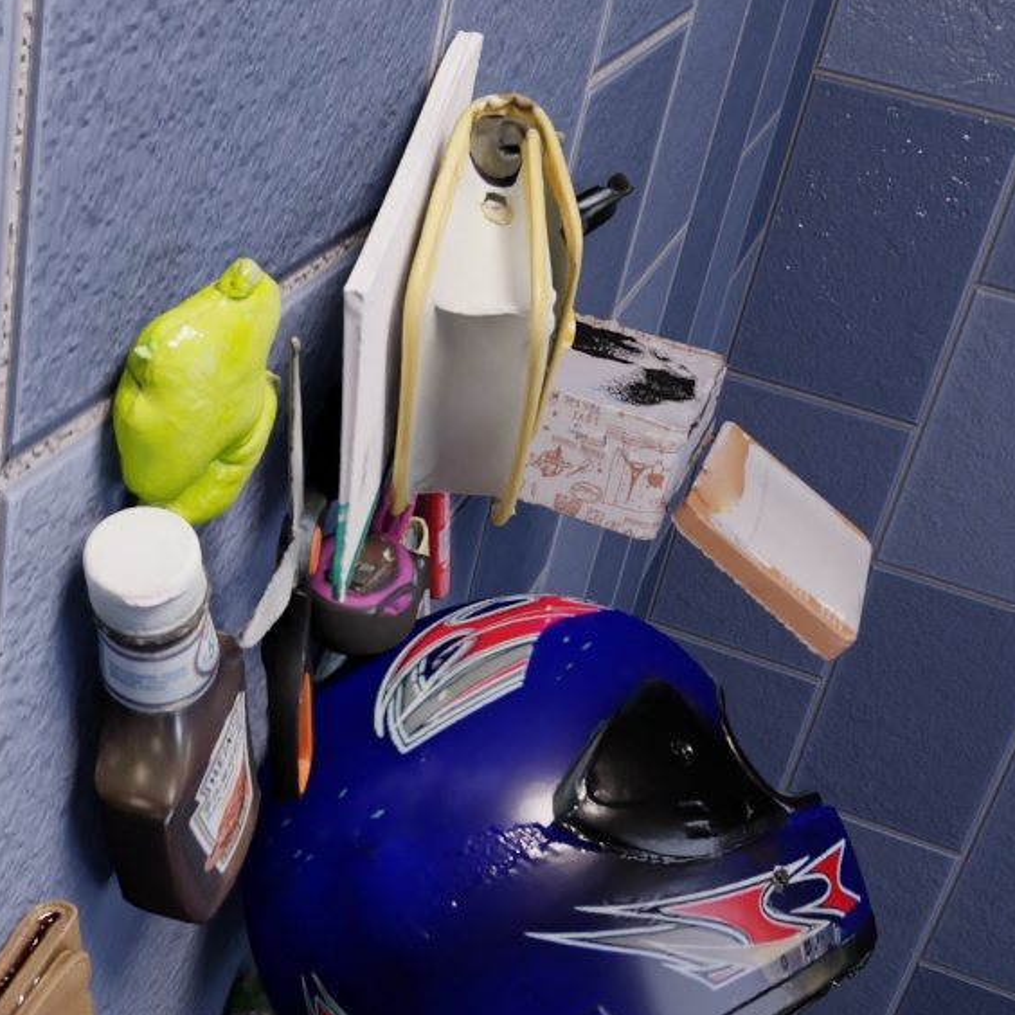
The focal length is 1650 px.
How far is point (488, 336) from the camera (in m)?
0.67
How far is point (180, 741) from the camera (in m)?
0.55
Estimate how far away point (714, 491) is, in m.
0.98
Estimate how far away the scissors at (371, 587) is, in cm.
83.3
